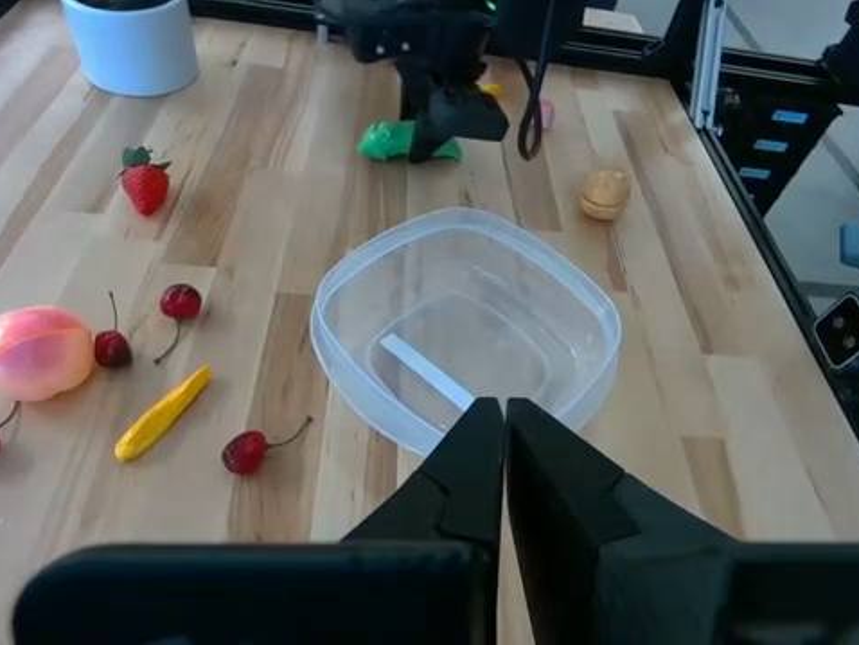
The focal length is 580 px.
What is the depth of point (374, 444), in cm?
34.6
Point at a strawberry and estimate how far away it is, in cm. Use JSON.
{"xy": [144, 178], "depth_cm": 42.1}
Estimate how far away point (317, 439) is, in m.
0.342
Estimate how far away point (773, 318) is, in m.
0.466
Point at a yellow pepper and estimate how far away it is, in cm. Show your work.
Position in the image: (144, 432)
Edge pixels: (119, 459), (209, 368)
Size in the image = √((209 − 119)² + (459 − 368)²) = 128 px
True size ≈ 6.8 cm
Depth = focal length × true size ÷ size in the image = 580 × 6.8 ÷ 128 = 30.8 cm
